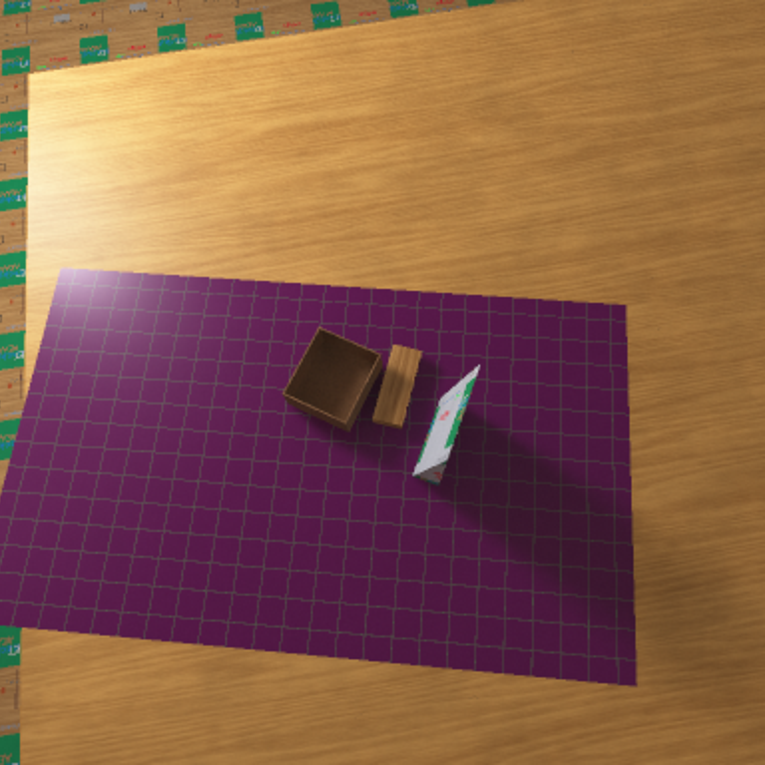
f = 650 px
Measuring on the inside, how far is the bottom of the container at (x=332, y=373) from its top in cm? 3.5
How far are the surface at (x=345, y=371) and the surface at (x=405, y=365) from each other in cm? 6.4
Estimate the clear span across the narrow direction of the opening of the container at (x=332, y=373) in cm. 6.7
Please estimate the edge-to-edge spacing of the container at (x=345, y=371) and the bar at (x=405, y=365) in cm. 0.6
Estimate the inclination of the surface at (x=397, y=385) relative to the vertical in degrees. 90
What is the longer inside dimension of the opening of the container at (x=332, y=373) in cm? 7.5
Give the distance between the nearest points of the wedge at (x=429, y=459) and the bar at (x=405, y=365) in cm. 2.6
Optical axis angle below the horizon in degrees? 72
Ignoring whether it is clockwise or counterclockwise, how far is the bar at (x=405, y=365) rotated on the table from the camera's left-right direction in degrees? 75
